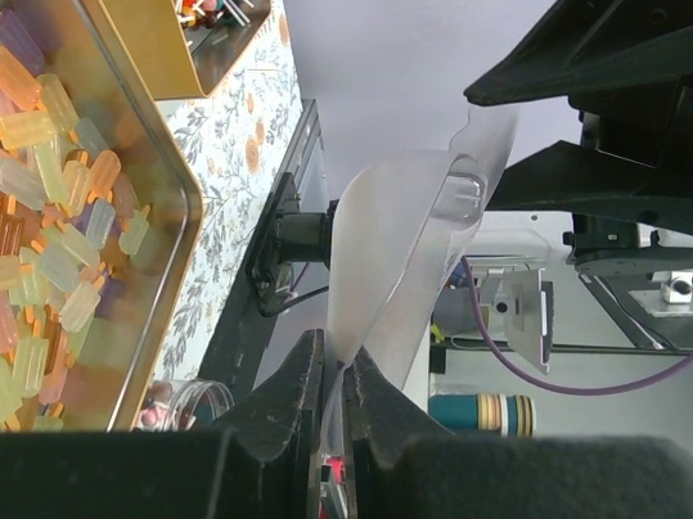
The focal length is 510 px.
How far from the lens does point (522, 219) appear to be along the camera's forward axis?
529 mm

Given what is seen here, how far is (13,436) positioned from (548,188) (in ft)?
0.781

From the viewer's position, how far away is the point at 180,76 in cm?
31.9

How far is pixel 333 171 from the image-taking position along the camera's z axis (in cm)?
90.2

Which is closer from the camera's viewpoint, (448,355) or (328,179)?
(328,179)

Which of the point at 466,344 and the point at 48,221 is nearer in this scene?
the point at 48,221

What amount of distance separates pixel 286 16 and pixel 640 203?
619 millimetres

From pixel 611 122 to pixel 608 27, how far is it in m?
0.053

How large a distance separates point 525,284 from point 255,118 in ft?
2.256

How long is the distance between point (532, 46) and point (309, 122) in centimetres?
60.0

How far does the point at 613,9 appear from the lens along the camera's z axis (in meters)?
0.206

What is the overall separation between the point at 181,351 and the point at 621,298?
28.31 inches

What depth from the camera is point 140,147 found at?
28.6 cm

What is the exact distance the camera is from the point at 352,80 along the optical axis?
776mm

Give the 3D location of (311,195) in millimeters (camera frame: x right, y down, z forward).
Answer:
(-55, -101, 810)

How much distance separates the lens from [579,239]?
516 mm

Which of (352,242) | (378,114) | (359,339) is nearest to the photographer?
(359,339)

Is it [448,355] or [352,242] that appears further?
[448,355]

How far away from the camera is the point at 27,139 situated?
22.9cm

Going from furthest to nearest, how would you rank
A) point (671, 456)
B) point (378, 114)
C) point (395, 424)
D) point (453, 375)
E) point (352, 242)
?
1. point (453, 375)
2. point (378, 114)
3. point (352, 242)
4. point (395, 424)
5. point (671, 456)

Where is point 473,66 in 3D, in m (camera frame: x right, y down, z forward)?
(0.185, -0.281, 0.745)

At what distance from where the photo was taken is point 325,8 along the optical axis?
70.5 centimetres

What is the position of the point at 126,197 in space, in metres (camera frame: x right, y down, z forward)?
(-0.130, -0.037, 0.297)
